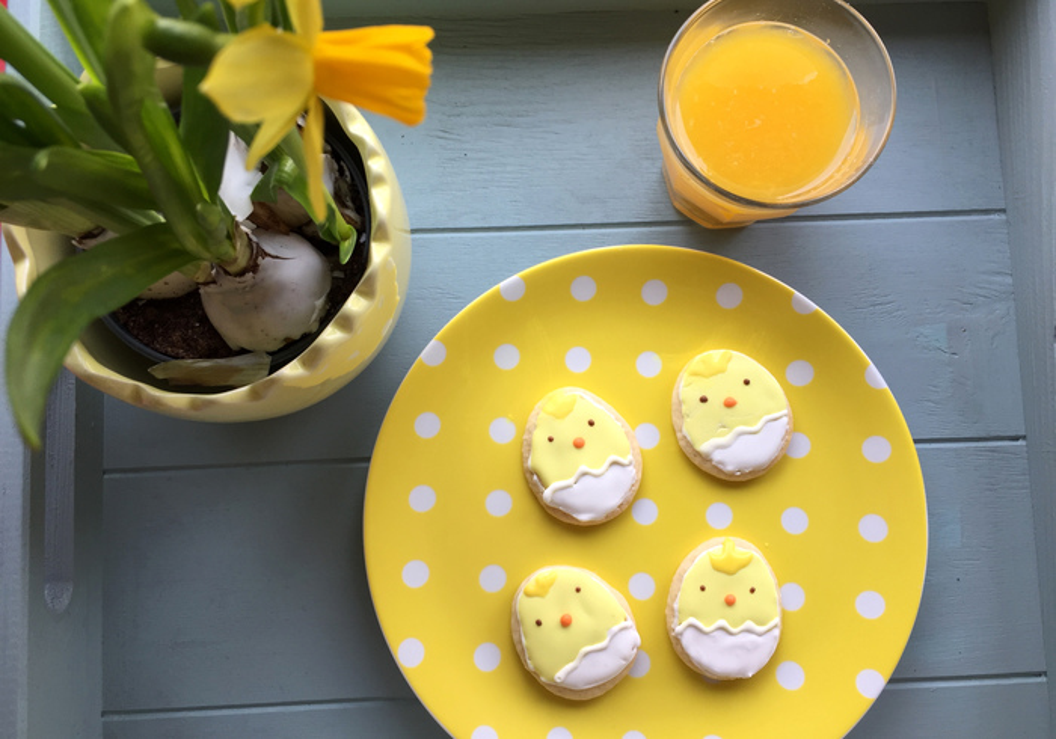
**Question:** I want to know how far the green leaf at column 77, row 311 is from the camera. Use centimeters. Just the number.
**Answer:** 29.1

**Question:** what is distance of the chick-shaped cookie at column 724, row 610 to the camera
Use centimeters. Just the number.
**Answer:** 42.5

**Question:** Please tell me the depth of the white icing shell at column 729, row 647 as seen from the camera. Use centimeters. Just the number.
**Answer:** 42.4

**Question:** camera to the orange juice at column 765, row 110 distance pls
Use centimeters. Just the number.
**Answer:** 42.9

**Question:** Depth estimate for the point at column 714, row 570, please. Use centimeters. Just the number.
**Answer:** 42.7

**Question:** Tell me the distance between the orange juice at column 765, row 110 and the chick-shaped cookie at column 724, row 610. Use centimeters. Just the number.
**Answer:** 19.2

